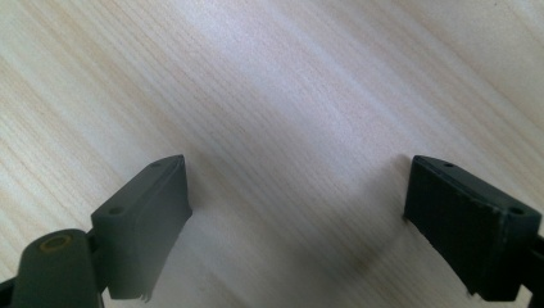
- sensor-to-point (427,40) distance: 10.0 centimetres
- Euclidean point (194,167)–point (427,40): 9.7 centimetres
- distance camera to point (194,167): 10.3 centimetres
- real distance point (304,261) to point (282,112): 5.6 centimetres
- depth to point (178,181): 8.4 centimetres
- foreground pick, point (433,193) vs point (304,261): Point (433,193)
